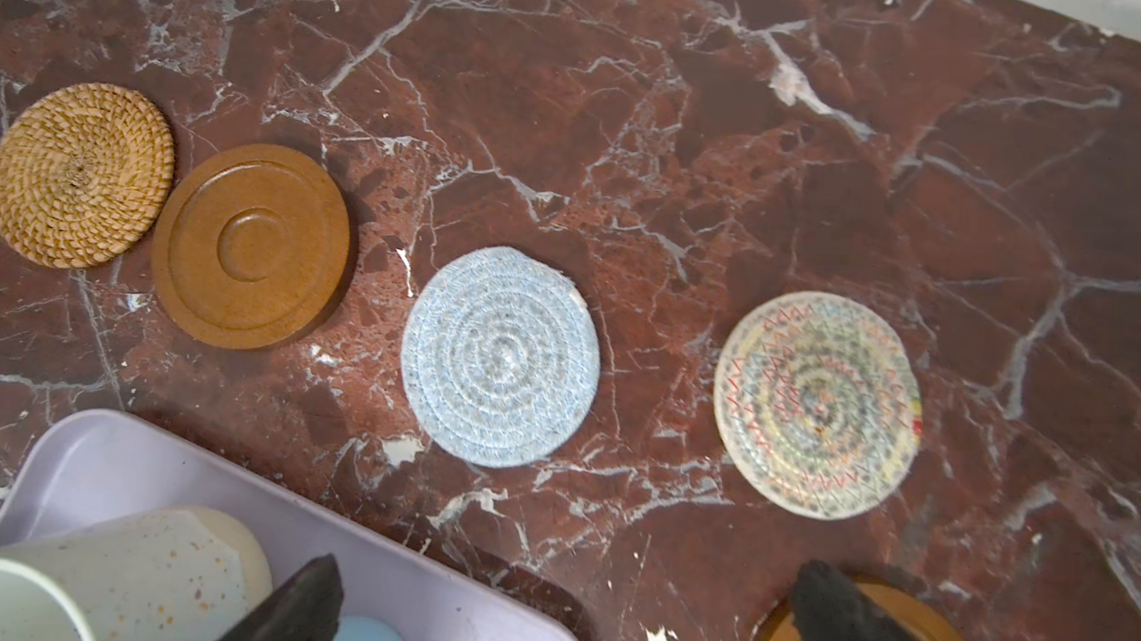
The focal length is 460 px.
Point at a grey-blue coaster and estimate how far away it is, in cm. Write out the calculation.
Position in the image: (498, 346)
Endpoints: (453, 454), (547, 266)
Span in the image = √((547 - 453)² + (454 - 266)²) = 210 px
Real span ≈ 10.4 cm
Depth = focal length · real span / span in the image = 460 · 10.4 / 210 = 22.8 cm
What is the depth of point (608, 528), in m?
0.24
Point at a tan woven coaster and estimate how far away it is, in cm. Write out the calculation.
Position in the image: (80, 176)
Endpoints: (81, 84), (81, 267)
Span in the image = 267 - 84 = 183 px
Real span ≈ 10.7 cm
Depth = focal length · real span / span in the image = 460 · 10.7 / 183 = 26.9 cm
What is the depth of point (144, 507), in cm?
24.1
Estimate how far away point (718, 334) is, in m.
0.25
